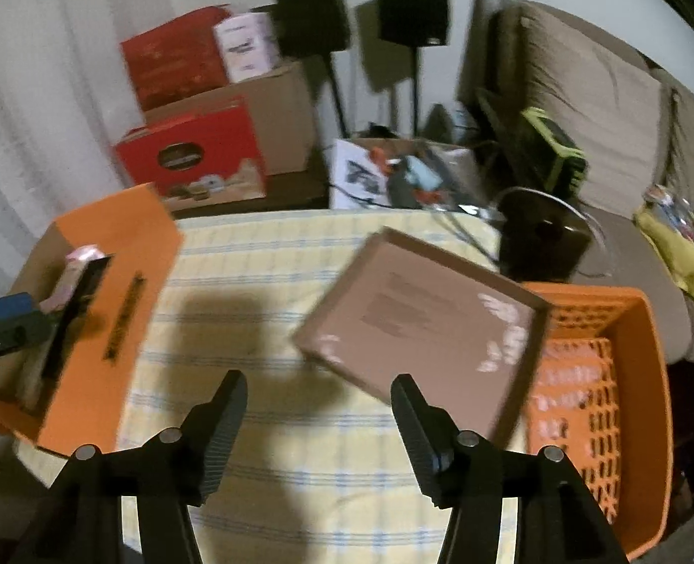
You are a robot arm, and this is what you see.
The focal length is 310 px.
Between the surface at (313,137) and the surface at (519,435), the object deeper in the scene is the surface at (313,137).
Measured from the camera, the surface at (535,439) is 213 mm away.
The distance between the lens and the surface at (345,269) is 305 mm.
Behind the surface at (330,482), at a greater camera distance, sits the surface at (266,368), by 59 mm.
